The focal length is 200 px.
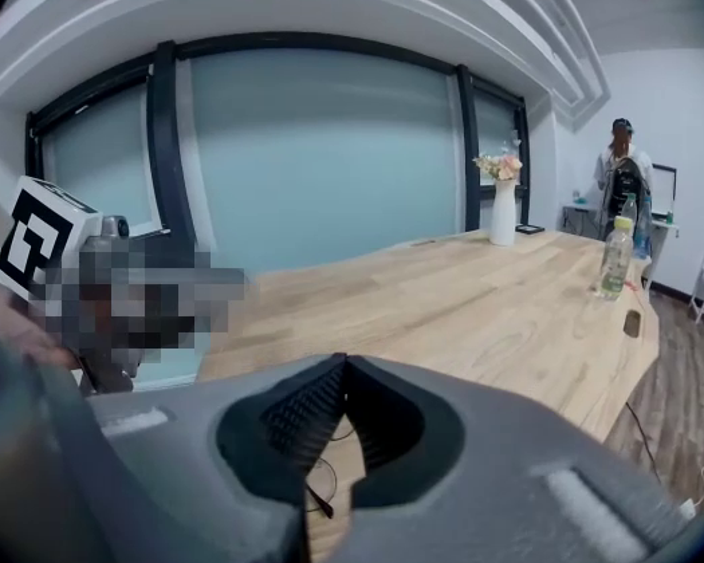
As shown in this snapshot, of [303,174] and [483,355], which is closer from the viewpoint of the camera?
[483,355]

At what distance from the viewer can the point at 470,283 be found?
45.8 cm

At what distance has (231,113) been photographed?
2.139 ft

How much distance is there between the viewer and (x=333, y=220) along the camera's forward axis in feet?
3.409

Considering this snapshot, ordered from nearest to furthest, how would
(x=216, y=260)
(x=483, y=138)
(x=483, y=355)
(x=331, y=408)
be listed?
(x=331, y=408)
(x=483, y=355)
(x=216, y=260)
(x=483, y=138)

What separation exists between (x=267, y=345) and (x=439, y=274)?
44.9 centimetres

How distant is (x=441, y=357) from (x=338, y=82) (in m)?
1.252

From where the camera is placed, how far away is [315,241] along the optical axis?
1048 mm

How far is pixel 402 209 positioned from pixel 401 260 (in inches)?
25.96

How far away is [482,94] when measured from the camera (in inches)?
42.18

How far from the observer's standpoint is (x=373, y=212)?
1109 millimetres

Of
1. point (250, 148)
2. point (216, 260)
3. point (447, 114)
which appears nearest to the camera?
point (250, 148)

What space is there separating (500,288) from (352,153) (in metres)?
0.936

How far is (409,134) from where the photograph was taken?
3.303ft

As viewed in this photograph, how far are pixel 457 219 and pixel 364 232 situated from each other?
78.9 cm

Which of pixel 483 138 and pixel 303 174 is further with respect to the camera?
pixel 483 138

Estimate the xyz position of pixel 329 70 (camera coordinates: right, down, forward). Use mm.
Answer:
(-107, -1084, 712)

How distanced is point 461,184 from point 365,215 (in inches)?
32.06

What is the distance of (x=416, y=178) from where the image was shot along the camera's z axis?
1132mm

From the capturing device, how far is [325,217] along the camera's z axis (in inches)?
40.05

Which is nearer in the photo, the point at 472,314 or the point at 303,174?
the point at 472,314

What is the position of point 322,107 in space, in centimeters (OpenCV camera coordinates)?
(-14.2, -86.8, 79.1)

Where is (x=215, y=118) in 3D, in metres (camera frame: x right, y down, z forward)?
(-0.631, -0.736, 0.634)
